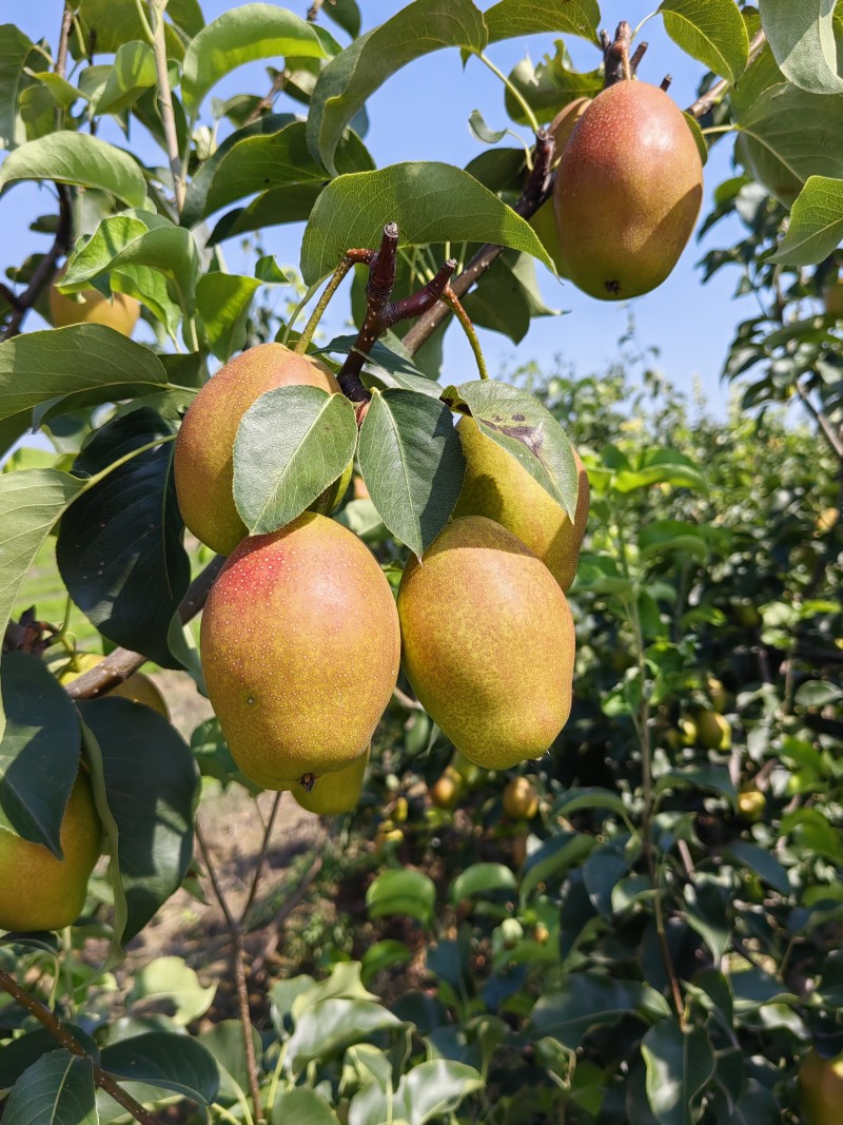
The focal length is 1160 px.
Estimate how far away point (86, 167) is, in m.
0.489
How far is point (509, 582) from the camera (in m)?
0.370
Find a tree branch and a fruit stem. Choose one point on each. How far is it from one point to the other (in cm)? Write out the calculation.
Tree branch: at (132, 659), depth ≈ 50.3 cm
Fruit stem: at (385, 311), depth ≈ 38.0 cm
Offset across the image ≈ 16.9 cm
Depth offset = 50.3 − 38.0 = 12.3 cm
Straight-line distance = √(offset across the image² + depth offset²) = √(16.9² + 12.3²) = 20.9 cm
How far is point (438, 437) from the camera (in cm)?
37.5
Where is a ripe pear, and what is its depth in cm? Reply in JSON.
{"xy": [300, 652], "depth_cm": 34.3}
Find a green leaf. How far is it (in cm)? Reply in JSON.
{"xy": [115, 544], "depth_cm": 46.9}
